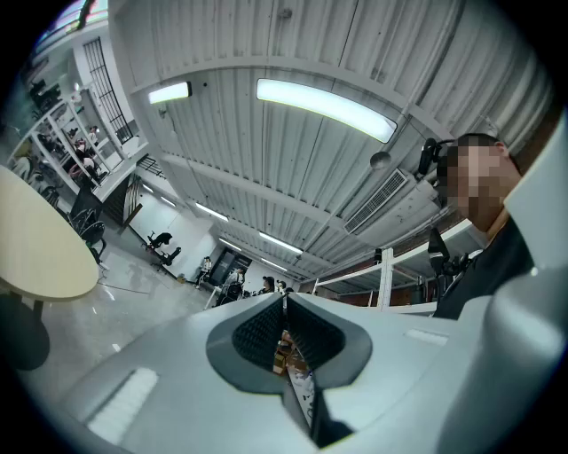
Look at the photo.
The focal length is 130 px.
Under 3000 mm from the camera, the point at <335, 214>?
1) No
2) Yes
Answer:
2) Yes
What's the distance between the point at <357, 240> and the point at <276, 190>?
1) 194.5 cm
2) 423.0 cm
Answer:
1) 194.5 cm
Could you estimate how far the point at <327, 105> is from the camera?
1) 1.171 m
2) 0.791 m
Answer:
2) 0.791 m
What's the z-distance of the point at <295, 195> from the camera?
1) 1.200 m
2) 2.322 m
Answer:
2) 2.322 m
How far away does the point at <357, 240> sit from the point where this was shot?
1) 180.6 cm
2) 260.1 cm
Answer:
2) 260.1 cm
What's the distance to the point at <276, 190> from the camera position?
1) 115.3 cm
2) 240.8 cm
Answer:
2) 240.8 cm
